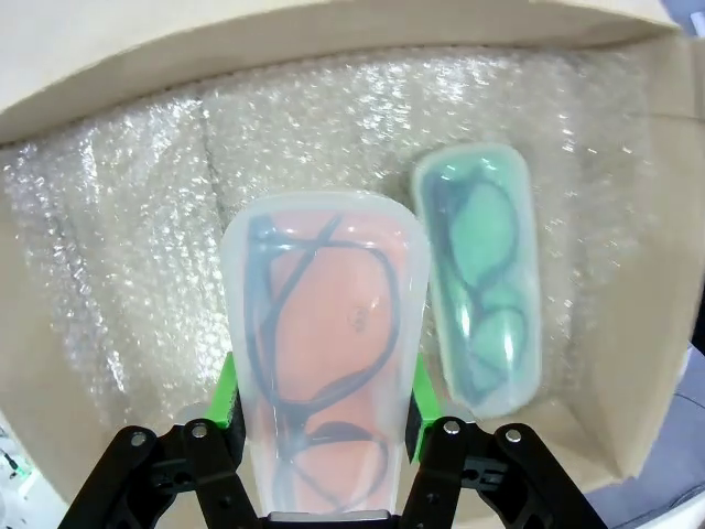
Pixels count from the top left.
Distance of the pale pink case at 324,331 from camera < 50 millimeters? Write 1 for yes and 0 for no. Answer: 0
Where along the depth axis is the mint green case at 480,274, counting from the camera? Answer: ~20.2 centimeters
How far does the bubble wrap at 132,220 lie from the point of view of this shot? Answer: ~21.3 centimeters
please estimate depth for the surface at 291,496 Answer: ~14.2 centimeters
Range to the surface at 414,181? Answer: ~19.2 centimeters
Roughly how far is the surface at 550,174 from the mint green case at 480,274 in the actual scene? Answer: ~7.1 centimeters
